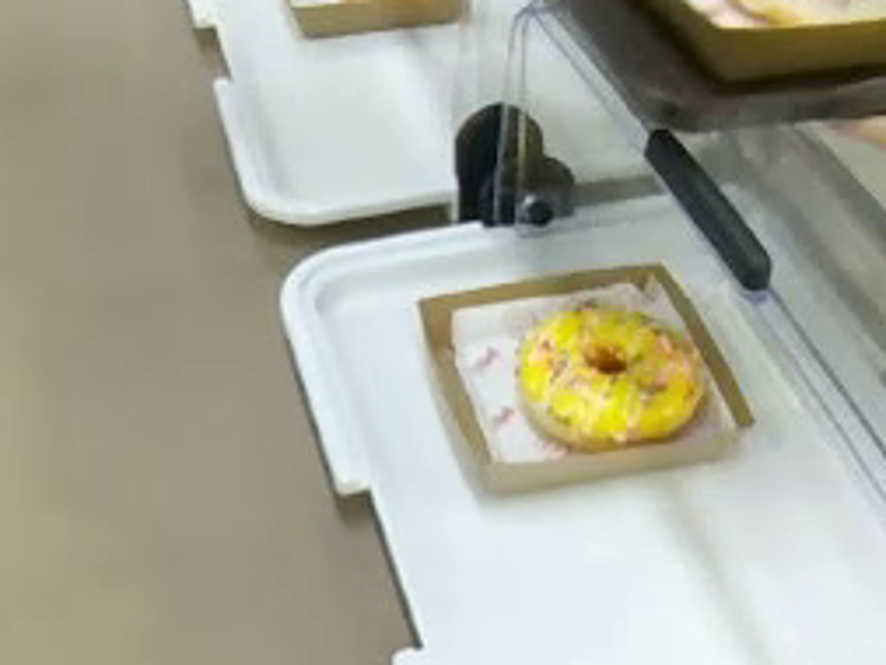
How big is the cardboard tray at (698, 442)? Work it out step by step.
Real size ~ 14.8 cm
Opposite edges: (446, 403), (718, 352)
Size in pixels = sqrt((718 - 446)**2 + (403 - 352)**2) = 277 px
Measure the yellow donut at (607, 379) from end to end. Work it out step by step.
Real size ~ 9.3 cm
Opposite edges: (520, 378), (702, 378)
Size in pixels = 702 - 520 = 182 px
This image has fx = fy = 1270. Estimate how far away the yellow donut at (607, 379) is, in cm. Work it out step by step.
Depth = focal length * real size / size in pixels = 1270 * 9.3 / 182 = 64.9 cm
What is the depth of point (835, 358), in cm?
39.0
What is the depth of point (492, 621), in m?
0.563
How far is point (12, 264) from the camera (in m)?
0.781
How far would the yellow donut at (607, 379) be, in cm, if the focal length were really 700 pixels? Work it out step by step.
Depth = focal length * real size / size in pixels = 700 * 9.3 / 182 = 35.8 cm
